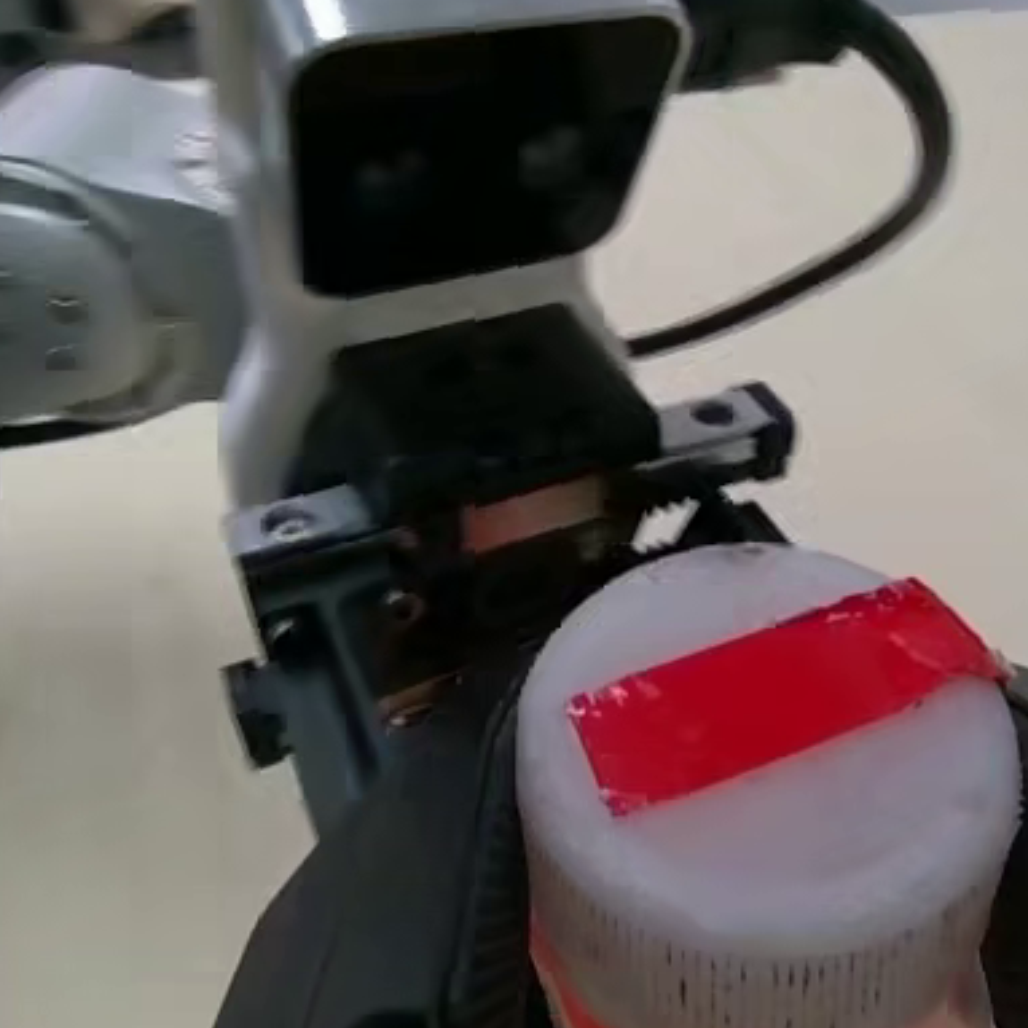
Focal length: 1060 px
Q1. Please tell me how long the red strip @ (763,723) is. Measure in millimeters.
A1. 31 millimeters end to end.

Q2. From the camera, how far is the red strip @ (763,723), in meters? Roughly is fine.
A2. Somewhere near 0.08 meters.

